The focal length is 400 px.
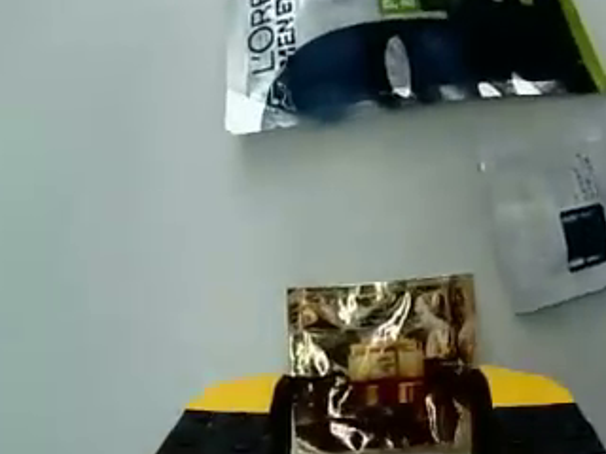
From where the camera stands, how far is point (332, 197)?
140 millimetres

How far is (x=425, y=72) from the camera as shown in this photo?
13.7 centimetres

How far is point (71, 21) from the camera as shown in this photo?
0.587 feet

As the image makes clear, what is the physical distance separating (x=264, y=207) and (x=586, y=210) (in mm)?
121

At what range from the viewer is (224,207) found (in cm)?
14.6

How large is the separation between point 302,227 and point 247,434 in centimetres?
7.6

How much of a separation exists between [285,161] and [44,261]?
0.123m

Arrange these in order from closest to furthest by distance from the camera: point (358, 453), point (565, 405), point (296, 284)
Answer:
point (565, 405), point (358, 453), point (296, 284)

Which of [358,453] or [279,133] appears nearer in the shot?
[358,453]

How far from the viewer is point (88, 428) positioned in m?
0.145

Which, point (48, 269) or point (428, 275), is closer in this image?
point (428, 275)

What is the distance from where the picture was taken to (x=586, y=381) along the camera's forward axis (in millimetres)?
115

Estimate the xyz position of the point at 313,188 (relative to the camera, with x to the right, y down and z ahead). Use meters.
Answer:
(0.004, -0.014, 0.142)

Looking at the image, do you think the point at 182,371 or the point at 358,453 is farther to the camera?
the point at 182,371

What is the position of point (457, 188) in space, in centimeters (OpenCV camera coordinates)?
(5.4, -1.3, 13.3)

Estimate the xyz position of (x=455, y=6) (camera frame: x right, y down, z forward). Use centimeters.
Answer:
(6.1, -9.1, 13.9)

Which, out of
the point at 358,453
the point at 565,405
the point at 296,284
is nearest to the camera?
the point at 565,405

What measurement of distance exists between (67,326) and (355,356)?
0.411 feet

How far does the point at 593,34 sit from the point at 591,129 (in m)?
0.051

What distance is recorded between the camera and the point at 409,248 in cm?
13.3

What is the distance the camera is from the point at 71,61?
6.81 inches

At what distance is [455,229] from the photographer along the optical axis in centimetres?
13.1

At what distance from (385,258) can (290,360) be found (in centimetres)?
4.7
